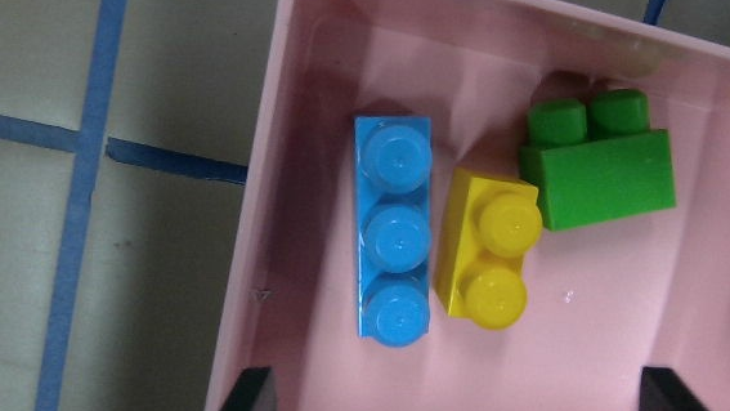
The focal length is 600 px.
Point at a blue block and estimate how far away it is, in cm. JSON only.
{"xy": [393, 146], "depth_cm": 24.1}
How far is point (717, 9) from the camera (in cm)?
33.4
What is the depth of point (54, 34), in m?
0.285
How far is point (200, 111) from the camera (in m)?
0.298
